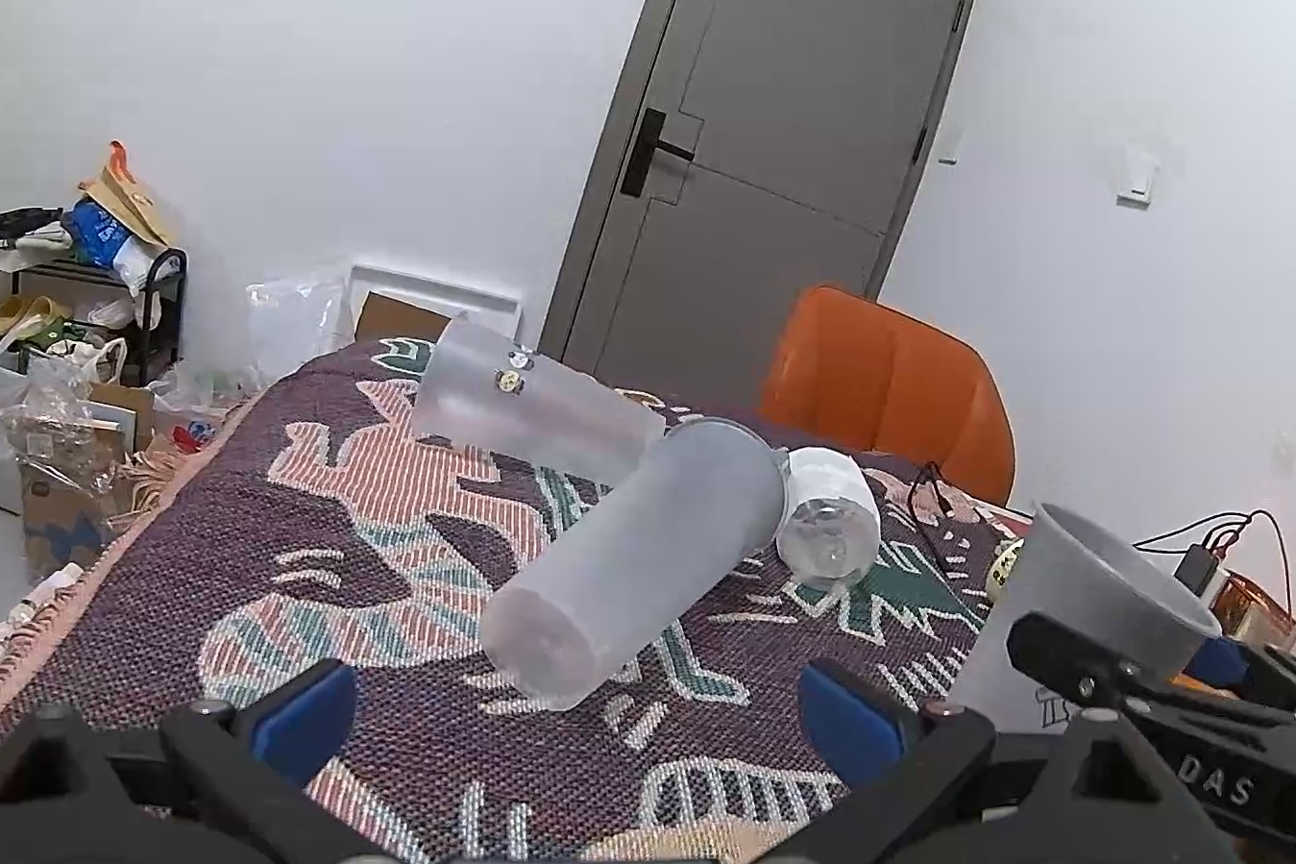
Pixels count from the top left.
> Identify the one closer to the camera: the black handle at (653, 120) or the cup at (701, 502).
The cup.
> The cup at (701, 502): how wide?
6.4 centimetres.
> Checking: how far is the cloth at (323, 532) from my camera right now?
34.1 centimetres.
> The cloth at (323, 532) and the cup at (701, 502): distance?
18.9 centimetres.
